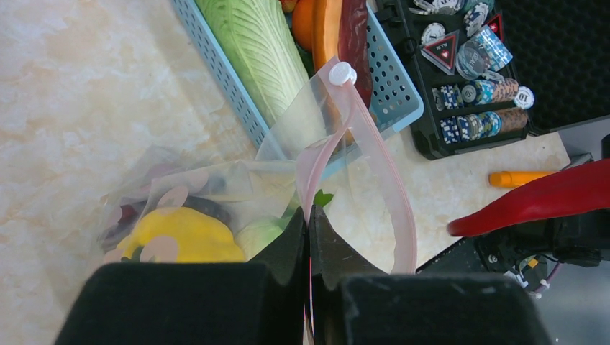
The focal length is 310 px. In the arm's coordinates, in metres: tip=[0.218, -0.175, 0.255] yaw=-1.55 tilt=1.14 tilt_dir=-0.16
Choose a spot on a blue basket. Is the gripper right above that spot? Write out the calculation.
Blue basket: pixel (397, 104)
Spot straight below the gripper: (234, 233)
Gap right in the picture ~ 0.199 m
Gap up in the picture ~ 0.174 m
Picture right, in the arm's axes = (cos(yaw), sin(yaw)) = (cos(-1.55), sin(-1.55)) = (0.021, -1.000)
Picture up, in the arm's axes = (-sin(yaw), cos(yaw)) = (1.000, 0.021)
Move = gap right * picture right + gap up * picture up = 0.199 * (0.021, -1.000) + 0.174 * (1.000, 0.021) = (0.178, -0.195) m
Goal = tip + move = (0.218, -0.175) + (0.178, -0.195) = (0.396, -0.370) m
Length of the move = sqrt(0.178**2 + (-0.195)**2) = 0.264 m
Lined up (within 0.02 m)? 0.264 >= 0.02, so no
